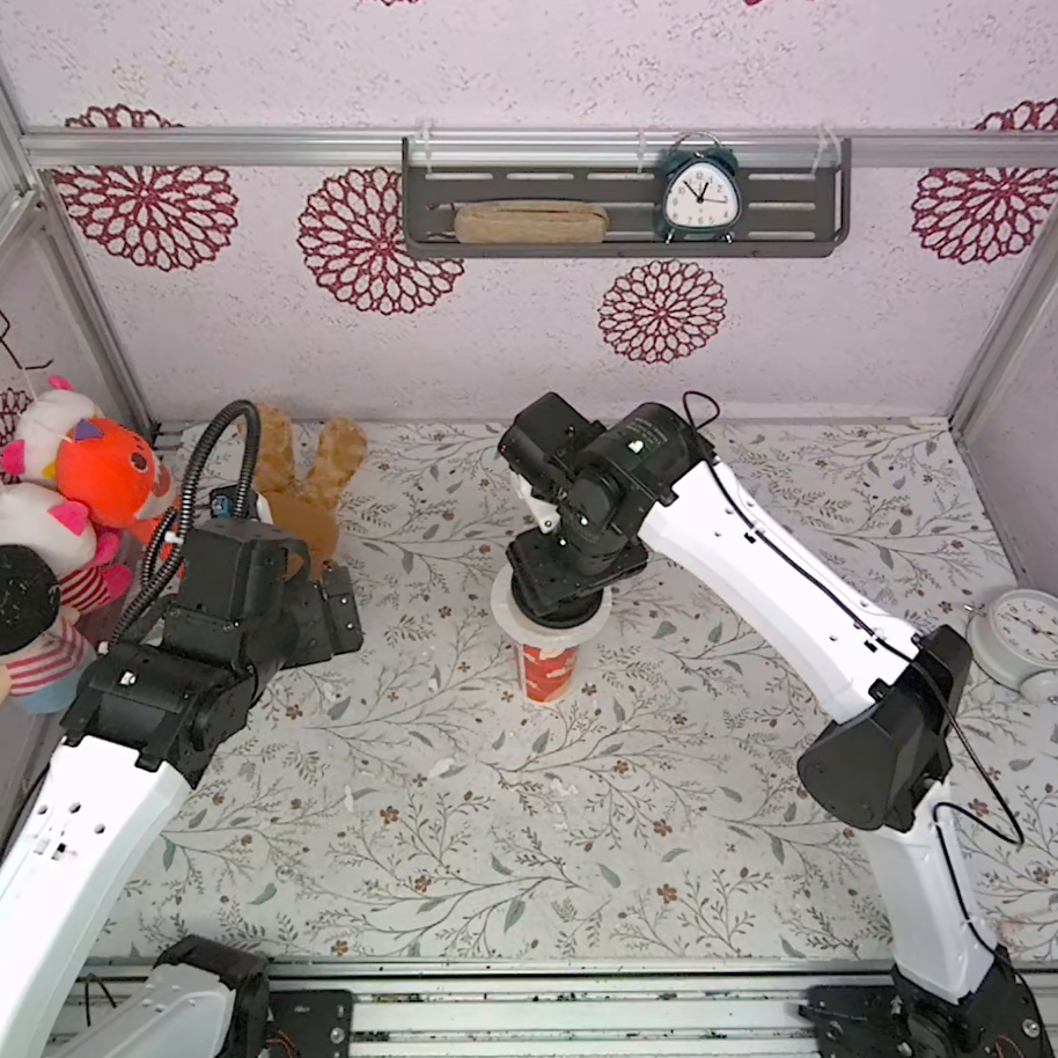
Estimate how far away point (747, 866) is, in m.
0.85
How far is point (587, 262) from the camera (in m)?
1.10
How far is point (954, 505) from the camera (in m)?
1.15
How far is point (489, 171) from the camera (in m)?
0.96
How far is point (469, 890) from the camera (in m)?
0.84
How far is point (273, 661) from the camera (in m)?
0.65
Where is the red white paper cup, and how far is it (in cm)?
(548, 676), 89.9 cm
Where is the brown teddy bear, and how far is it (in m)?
(306, 493), 1.054 m
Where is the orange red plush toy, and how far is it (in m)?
(90, 461), 0.884 m
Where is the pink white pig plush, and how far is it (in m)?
(82, 557), 0.887 m
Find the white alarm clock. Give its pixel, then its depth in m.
(1041, 646), 0.964 m
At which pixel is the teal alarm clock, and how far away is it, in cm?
(699, 195), 91.5 cm
